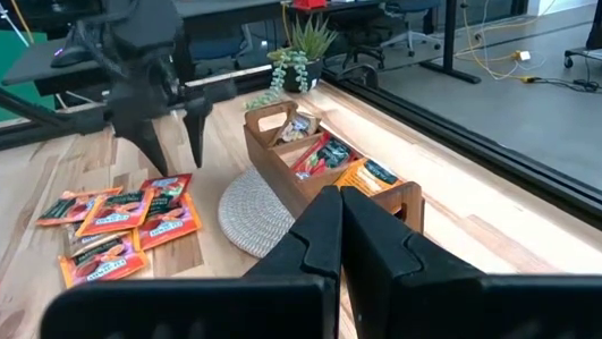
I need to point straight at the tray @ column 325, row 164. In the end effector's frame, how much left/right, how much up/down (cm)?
0.5 cm to the right, 10.2 cm down
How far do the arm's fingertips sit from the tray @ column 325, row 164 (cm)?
~26.6 cm
